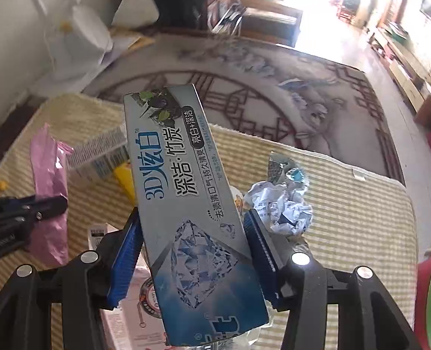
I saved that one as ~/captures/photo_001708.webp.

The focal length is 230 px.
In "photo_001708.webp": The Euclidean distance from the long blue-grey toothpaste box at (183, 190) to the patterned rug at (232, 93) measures 36 centimeters.
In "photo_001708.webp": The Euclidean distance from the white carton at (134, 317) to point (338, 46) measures 337 centimeters.
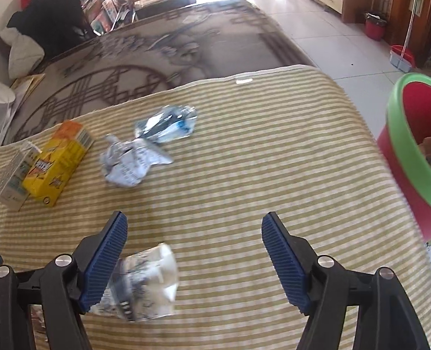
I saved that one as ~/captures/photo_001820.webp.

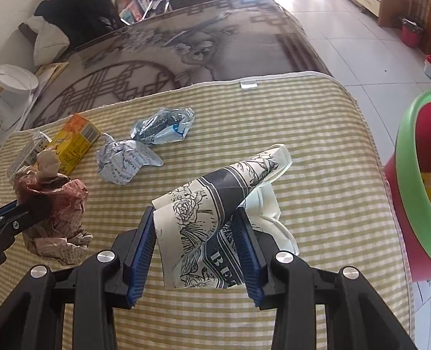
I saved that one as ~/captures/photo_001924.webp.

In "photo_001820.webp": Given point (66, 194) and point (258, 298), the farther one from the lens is point (66, 194).
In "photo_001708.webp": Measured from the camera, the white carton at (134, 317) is 16 centimeters away.
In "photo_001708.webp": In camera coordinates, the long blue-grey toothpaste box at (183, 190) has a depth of 10 centimeters.
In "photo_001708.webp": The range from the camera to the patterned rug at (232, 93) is 42 centimeters.
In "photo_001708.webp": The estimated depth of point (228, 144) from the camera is 35 centimeters.
